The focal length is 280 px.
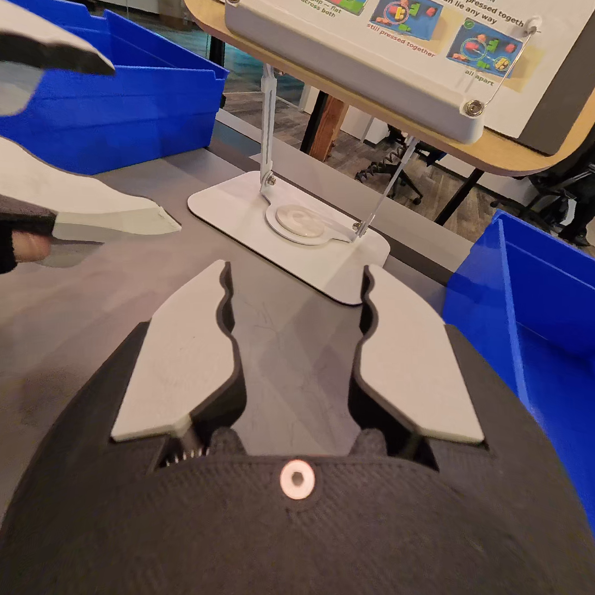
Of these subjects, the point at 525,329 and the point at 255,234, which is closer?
the point at 255,234

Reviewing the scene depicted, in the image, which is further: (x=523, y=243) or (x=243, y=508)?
(x=523, y=243)

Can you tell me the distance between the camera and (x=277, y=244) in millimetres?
306

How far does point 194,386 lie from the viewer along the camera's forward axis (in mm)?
72

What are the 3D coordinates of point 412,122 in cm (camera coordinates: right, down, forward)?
(8.6, -13.1, 20.3)

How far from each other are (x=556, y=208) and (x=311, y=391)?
4749mm

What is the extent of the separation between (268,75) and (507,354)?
0.927 feet

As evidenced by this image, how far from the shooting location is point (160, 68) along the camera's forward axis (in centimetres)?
27.1

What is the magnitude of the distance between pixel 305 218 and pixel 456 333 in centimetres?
28.4

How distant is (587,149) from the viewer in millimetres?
2771

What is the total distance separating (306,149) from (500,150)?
1.936 m

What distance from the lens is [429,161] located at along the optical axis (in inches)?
105.00

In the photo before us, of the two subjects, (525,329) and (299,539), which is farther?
(525,329)

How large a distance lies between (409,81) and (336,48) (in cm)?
5.5

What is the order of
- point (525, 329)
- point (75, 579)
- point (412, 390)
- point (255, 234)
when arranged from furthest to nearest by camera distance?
point (525, 329), point (255, 234), point (412, 390), point (75, 579)

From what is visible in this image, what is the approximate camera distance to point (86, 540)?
0.046m

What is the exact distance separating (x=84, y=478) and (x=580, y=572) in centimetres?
8.5

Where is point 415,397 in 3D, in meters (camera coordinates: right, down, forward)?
(0.028, 0.024, 0.070)

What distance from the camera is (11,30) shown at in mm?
123

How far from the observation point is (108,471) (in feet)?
0.186

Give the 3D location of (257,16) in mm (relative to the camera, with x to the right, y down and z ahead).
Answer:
(-29, -207, 196)

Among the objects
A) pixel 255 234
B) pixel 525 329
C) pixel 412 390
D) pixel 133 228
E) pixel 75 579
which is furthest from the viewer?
pixel 525 329

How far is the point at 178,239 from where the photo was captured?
26.8cm
